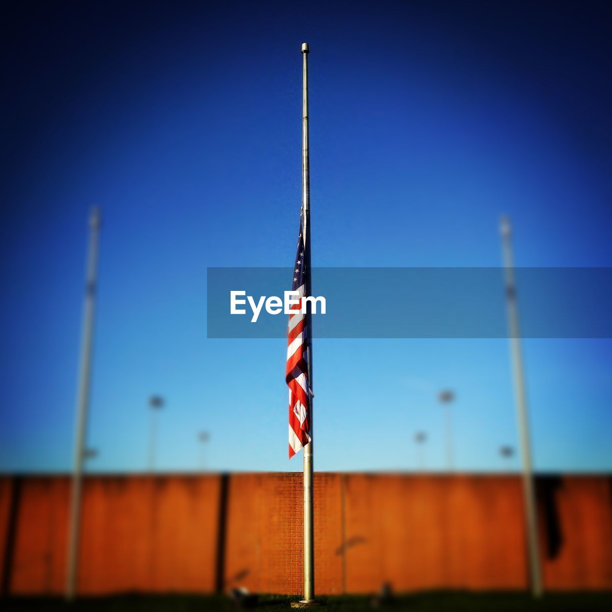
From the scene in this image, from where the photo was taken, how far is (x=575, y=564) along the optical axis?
1223 cm

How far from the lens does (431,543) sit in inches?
477

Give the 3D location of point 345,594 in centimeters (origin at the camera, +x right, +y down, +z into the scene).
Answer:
(72, 518, 1173)

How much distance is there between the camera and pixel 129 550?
12.1 metres

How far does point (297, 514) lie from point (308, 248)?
12.5 ft

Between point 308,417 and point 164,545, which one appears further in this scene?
point 164,545

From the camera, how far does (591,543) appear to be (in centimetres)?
1219

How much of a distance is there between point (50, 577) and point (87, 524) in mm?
1110

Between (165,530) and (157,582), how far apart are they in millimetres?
903

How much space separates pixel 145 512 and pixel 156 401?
17052 mm

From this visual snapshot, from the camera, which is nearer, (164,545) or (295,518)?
(295,518)

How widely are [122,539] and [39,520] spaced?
1.66m

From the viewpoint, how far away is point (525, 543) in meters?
12.2

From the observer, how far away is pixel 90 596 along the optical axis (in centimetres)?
1189

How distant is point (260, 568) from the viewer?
11553mm

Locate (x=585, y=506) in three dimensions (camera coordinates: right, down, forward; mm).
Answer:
(5309, 3818, 12409)

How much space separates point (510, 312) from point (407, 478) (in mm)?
4216

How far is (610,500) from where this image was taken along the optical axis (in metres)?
12.4

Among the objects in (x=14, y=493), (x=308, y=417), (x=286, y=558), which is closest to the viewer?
(x=308, y=417)

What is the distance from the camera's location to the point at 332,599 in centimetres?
1065

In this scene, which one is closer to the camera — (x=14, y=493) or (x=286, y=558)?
(x=286, y=558)

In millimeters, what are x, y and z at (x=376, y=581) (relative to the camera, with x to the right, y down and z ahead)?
(1296, 5051, 11970)

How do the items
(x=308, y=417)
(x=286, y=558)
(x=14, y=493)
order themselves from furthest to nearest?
(x=14, y=493)
(x=286, y=558)
(x=308, y=417)
